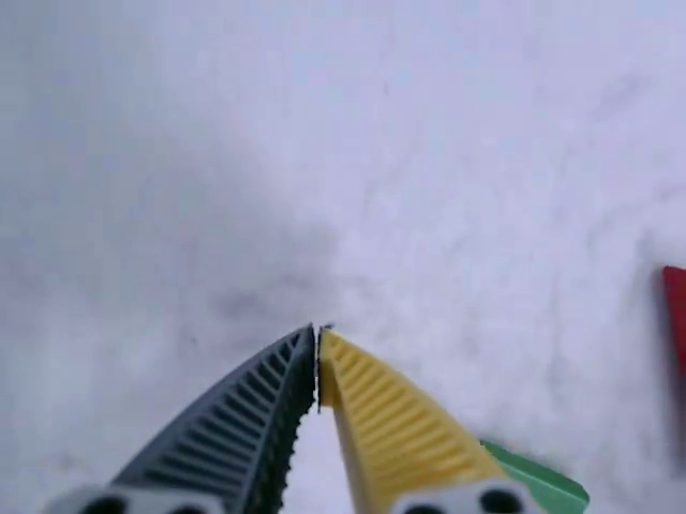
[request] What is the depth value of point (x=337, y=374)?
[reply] roughly 0.111 m
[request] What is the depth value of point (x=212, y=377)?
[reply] roughly 0.143 m
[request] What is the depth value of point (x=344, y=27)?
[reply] roughly 0.127 m
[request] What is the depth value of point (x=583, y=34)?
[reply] roughly 0.128 m
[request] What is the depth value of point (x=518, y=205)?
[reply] roughly 0.135 m
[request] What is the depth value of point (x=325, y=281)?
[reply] roughly 0.138 m
